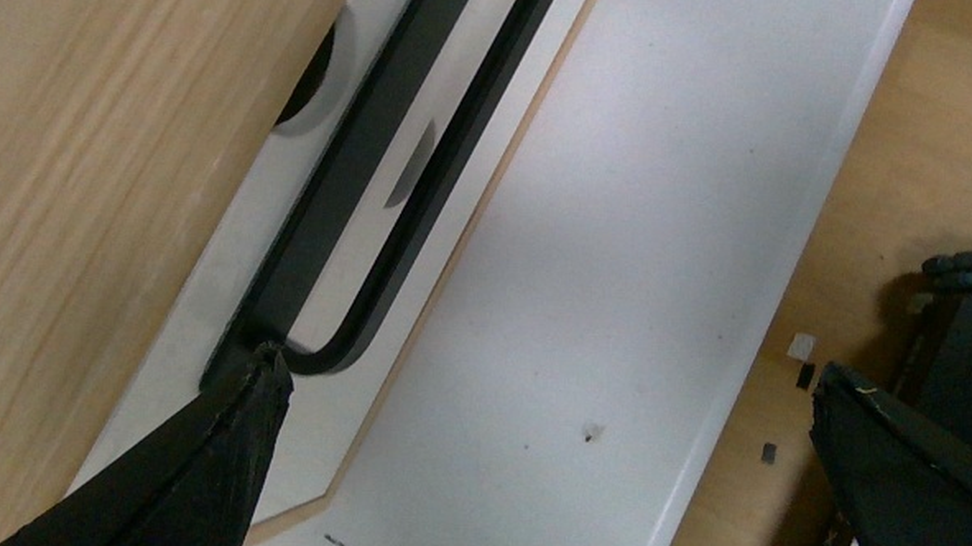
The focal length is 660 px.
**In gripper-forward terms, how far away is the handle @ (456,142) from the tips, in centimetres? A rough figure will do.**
~11 cm

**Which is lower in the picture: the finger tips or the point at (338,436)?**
the point at (338,436)

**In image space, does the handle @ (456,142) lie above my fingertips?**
yes

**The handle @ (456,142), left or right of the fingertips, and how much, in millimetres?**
16 mm left

